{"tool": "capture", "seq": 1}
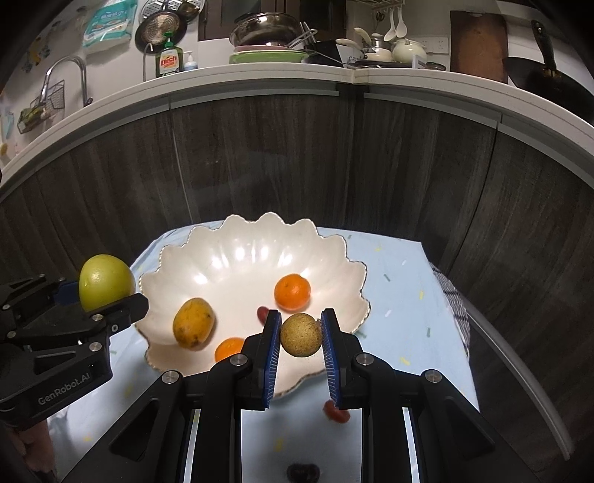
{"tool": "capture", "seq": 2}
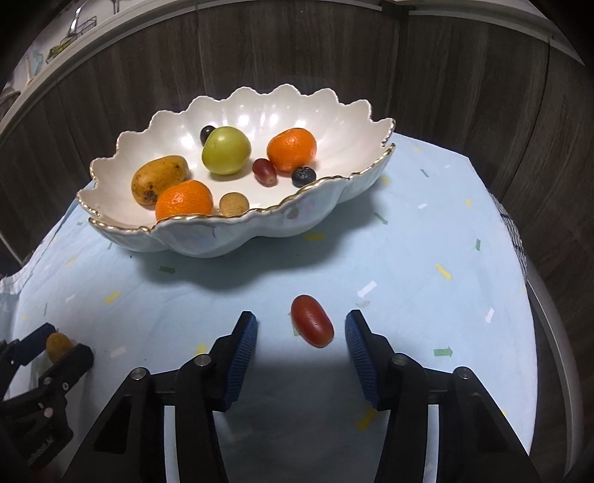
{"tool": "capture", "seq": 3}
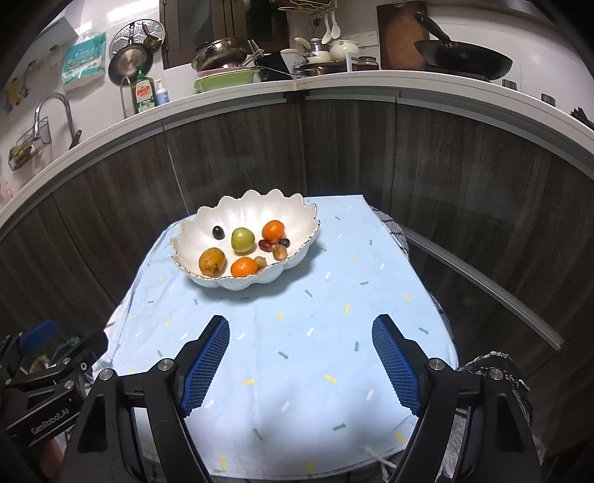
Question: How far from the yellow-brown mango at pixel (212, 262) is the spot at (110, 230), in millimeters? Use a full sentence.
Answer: The estimated distance from the yellow-brown mango at pixel (212, 262) to the spot at (110, 230) is 438 mm.

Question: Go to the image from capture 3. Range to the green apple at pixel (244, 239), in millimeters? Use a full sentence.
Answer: The z-distance from the camera to the green apple at pixel (244, 239) is 412 mm.

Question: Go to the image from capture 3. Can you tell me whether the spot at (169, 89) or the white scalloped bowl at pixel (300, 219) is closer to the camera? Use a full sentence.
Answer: Of the two, the spot at (169, 89) and the white scalloped bowl at pixel (300, 219), the one nearest the camera is the white scalloped bowl at pixel (300, 219).

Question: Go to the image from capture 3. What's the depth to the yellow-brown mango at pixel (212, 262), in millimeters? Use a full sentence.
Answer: Measured from the camera, the yellow-brown mango at pixel (212, 262) is 370 mm away.

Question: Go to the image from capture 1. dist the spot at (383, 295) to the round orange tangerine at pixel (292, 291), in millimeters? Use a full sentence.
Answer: distance from the spot at (383, 295) to the round orange tangerine at pixel (292, 291) is roughly 137 mm

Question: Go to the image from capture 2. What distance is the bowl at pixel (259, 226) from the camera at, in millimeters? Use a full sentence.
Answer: The bowl at pixel (259, 226) lies at roughly 106 mm from the camera.

